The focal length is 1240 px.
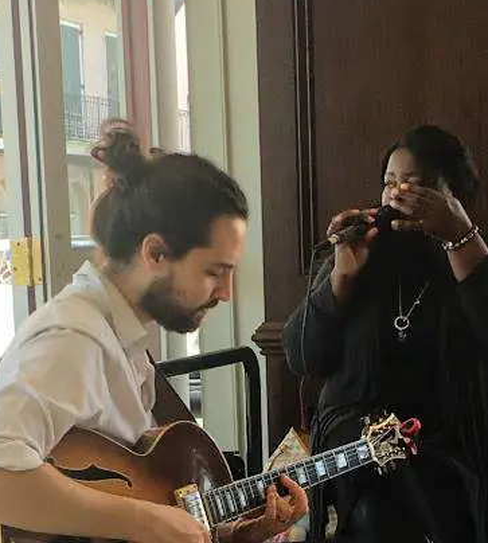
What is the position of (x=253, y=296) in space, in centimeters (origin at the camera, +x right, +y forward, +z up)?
(3, 344, -7)

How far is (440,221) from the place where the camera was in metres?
2.47

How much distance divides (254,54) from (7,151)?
33.1 inches

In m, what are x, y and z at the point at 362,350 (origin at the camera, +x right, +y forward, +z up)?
(0.24, 2.56, -0.16)

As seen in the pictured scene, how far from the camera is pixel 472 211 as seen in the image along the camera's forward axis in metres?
2.99

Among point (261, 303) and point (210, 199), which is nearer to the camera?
point (210, 199)

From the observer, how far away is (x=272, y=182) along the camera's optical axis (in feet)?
10.4

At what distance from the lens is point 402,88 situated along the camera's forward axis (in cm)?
304

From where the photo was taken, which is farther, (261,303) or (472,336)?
(261,303)

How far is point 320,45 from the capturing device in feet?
10.2

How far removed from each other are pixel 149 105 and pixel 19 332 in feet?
6.36

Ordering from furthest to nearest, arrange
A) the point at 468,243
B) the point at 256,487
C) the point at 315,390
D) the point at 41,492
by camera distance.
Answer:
the point at 315,390 → the point at 468,243 → the point at 256,487 → the point at 41,492

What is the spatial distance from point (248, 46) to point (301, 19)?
0.34m

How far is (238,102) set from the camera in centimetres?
346

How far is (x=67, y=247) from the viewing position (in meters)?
2.89

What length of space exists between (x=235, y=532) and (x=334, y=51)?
155cm

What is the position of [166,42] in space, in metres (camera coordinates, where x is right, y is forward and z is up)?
(-0.22, 3.48, 0.64)

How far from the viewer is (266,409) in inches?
129

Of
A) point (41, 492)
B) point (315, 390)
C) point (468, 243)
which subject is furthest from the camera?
point (315, 390)

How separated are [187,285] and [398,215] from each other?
92 cm

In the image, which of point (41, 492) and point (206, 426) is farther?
point (206, 426)

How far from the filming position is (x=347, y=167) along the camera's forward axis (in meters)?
3.10

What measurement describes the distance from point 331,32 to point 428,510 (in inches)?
48.4
